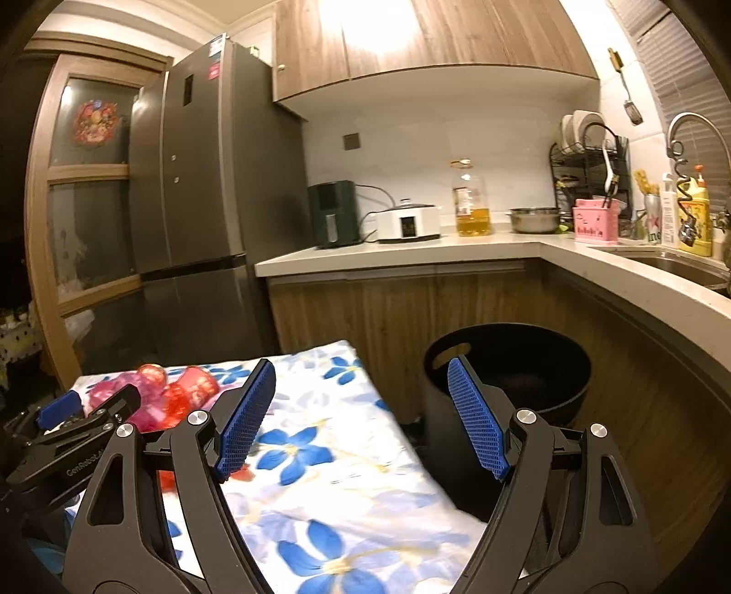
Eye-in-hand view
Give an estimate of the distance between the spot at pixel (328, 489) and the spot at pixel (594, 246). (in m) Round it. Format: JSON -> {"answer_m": 0.82}
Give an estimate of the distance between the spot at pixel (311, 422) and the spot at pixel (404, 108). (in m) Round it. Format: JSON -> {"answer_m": 1.44}
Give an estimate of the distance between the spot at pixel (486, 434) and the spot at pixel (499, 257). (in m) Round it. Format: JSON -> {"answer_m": 0.80}
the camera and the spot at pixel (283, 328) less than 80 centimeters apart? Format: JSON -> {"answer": false}
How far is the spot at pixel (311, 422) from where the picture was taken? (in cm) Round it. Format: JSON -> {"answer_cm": 34}
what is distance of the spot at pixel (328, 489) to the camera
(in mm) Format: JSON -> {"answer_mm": 226}
